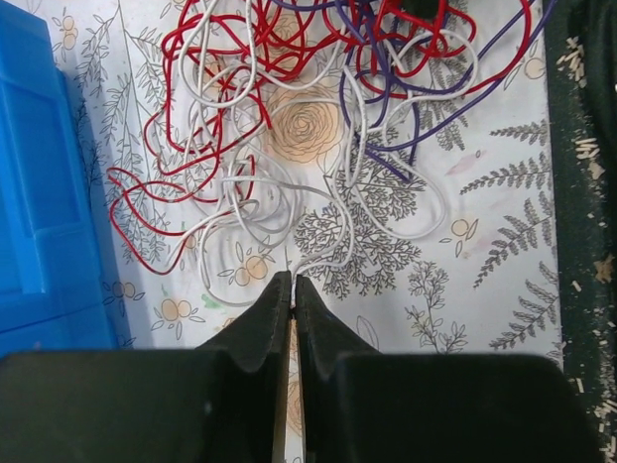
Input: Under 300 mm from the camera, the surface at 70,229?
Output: yes
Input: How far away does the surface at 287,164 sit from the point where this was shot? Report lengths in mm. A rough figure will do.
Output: 197
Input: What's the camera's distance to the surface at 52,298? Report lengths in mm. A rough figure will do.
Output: 175
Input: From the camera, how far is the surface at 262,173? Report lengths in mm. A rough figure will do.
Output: 200
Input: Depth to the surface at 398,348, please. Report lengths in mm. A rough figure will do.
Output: 189
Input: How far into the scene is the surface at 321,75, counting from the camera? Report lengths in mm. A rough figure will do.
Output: 187
